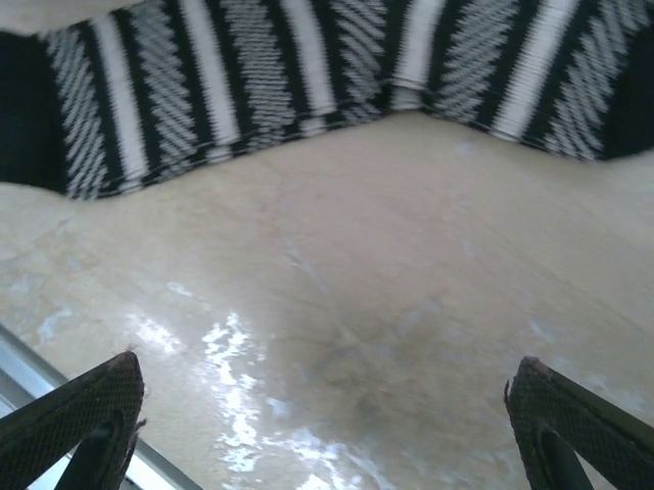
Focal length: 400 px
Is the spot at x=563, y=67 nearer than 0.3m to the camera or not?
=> Yes
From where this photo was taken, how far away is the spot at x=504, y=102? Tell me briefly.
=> I'd say 0.164m.
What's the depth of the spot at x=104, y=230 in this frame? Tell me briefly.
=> 0.184m, roughly.
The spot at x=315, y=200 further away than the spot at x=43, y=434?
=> Yes
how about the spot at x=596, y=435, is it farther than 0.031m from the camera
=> Yes
